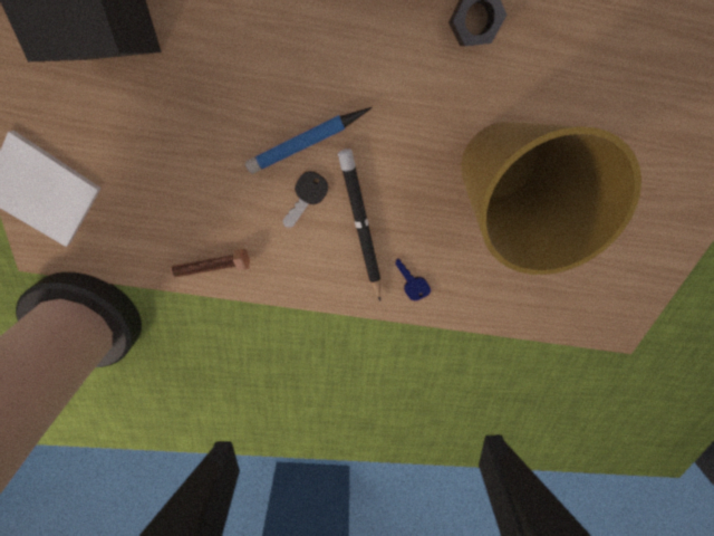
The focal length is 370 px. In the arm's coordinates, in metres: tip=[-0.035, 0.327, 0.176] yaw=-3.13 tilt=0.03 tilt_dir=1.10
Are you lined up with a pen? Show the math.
Pen: pixel (360, 218)
Spot straight below the gripper: (357, 229)
Gap right in the picture ≈ 0.003 m
Gap up in the picture ≈ 0.010 m
Picture right, in the arm's axes = (cos(yaw), sin(yaw)) = (cos(-3.13), sin(-3.13)) = (-1.000, -0.012)
Picture up, in the arm's axes = (-sin(yaw), cos(yaw)) = (0.012, -1.000)
Move = gap right * picture right + gap up * picture up = 0.003 * (-1.000, -0.012) + 0.010 * (0.012, -1.000) = (-0.003, -0.010) m
Target = tip + move = (-0.035, 0.327) + (-0.003, -0.010) = (-0.038, 0.317) m
Length of the move = sqrt((-0.003)^2 + (-0.010)^2) = 0.010 m
Lined up (within 0.02 m)? 0.010 < 0.02, so yes
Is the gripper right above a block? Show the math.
Block: pixel (81, 28)
Spot straight below the gripper: (357, 229)
Gap right in the picture ≈ -0.132 m
Gap up in the picture ≈ 0.127 m
Picture right, in the arm's axes = (cos(yaw), sin(yaw)) = (cos(-3.13), sin(-3.13)) = (-1.000, -0.012)
Picture up, in the arm's axes = (-sin(yaw), cos(yaw)) = (0.012, -1.000)
Move = gap right * picture right + gap up * picture up = -0.132 * (-1.000, -0.012) + 0.127 * (0.012, -1.000) = (0.134, -0.125) m
Target = tip + move = (-0.035, 0.327) + (0.134, -0.125) = (0.099, 0.202) m
Length of the move = sqrt(0.134^2 + (-0.125)^2) = 0.183 m
Lined up (within 0.02 m)? 0.183 >= 0.02, so no
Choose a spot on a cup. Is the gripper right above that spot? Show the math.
Cup: pixel (549, 192)
Spot straight below the gripper: (357, 229)
Gap right in the picture ≈ 0.124 m
Gap up in the picture ≈ 0.035 m
Picture right, in the arm's axes = (cos(yaw), sin(yaw)) = (cos(-3.13), sin(-3.13)) = (-1.000, -0.012)
Picture up, in the arm's axes = (-sin(yaw), cos(yaw)) = (0.012, -1.000)
Move = gap right * picture right + gap up * picture up = 0.124 * (-1.000, -0.012) + 0.035 * (0.012, -1.000) = (-0.124, -0.036) m
Target = tip + move = (-0.035, 0.327) + (-0.124, -0.036) = (-0.159, 0.291) m
Length of the move = sqrt((-0.124)^2 + (-0.036)^2) = 0.129 m
Lined up (within 0.02 m)? 0.129 >= 0.02, so no
